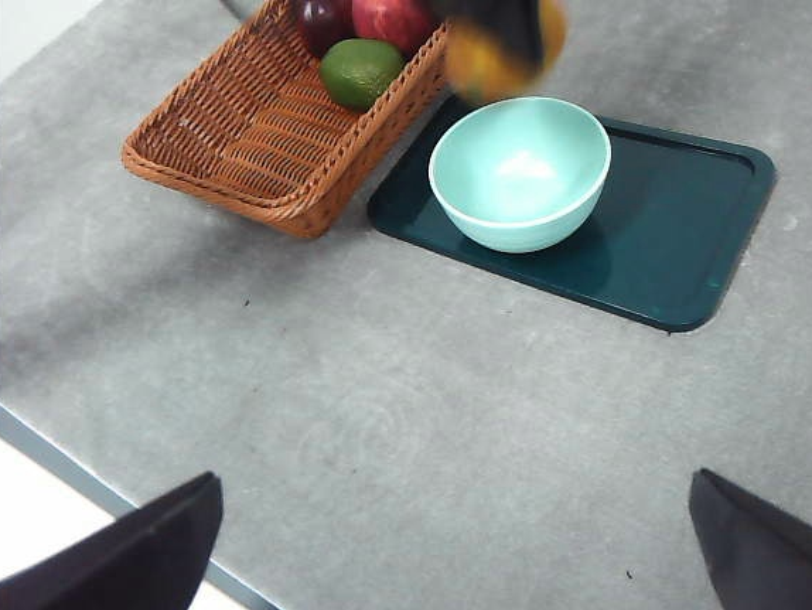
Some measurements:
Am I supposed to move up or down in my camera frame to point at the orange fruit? To point straight at the orange fruit, the robot's hand shifts in its camera picture up.
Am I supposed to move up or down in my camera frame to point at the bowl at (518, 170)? To point straight at the bowl, the robot's hand shifts in its camera picture up.
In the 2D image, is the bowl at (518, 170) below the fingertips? No.
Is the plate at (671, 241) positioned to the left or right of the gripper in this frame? The lateral correction needed for the plate is to the right.
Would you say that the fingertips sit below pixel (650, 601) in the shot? No.
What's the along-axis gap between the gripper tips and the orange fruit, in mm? In the gripper's forward direction, the gap from the tips to the orange fruit measures 238 mm.
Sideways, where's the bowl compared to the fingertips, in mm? Centering the tool tip on the bowl calls for a sideways translation of 46 mm right.
